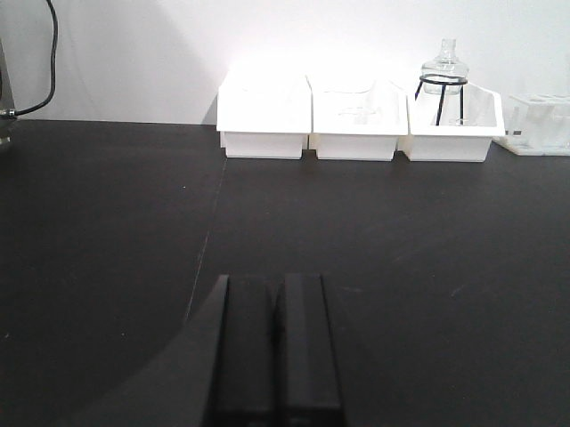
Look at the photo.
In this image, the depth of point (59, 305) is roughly 38 centimeters.
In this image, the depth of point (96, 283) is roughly 41 centimeters.
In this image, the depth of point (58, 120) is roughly 90 centimeters.
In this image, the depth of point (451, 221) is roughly 54 centimeters.
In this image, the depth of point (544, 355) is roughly 34 centimeters.
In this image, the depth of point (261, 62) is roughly 86 centimeters.
